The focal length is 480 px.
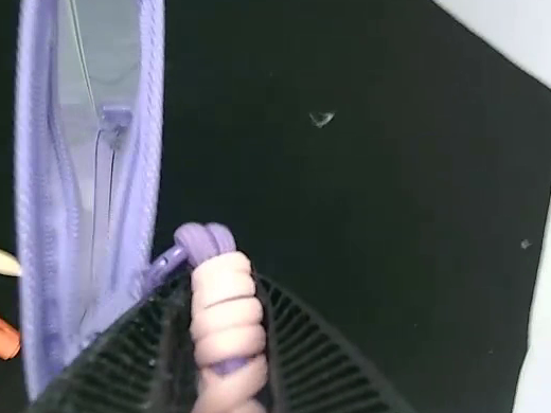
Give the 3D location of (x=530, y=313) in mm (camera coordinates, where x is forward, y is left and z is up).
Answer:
(463, -241, -102)

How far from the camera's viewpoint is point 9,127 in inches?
11.23

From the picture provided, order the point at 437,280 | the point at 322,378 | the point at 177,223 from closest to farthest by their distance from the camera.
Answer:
the point at 322,378, the point at 177,223, the point at 437,280

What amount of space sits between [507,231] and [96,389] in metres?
0.443

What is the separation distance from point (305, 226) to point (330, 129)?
8.0 centimetres

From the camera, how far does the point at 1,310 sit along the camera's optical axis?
27.5 centimetres

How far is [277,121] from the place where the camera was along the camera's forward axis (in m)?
0.364

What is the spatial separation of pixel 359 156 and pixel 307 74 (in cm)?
7.7

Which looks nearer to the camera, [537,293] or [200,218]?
[200,218]

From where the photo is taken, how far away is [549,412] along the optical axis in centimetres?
46.6

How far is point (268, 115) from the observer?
36.2cm

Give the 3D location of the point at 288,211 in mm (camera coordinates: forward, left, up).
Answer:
(361, -10, -4)

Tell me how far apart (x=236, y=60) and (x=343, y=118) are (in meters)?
0.097

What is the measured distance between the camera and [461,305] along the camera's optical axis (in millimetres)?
425

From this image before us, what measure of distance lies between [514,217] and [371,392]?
1.389 ft

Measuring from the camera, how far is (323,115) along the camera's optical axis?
382mm

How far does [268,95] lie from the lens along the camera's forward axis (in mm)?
363

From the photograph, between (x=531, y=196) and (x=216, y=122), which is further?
(x=531, y=196)

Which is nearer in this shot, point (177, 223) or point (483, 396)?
point (177, 223)

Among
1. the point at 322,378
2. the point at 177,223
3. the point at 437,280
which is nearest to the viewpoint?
the point at 322,378

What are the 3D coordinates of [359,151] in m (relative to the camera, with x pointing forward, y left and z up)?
(0.393, -0.068, 0.044)

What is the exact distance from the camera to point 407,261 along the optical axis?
1.324ft

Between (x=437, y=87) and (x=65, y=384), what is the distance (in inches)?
16.30
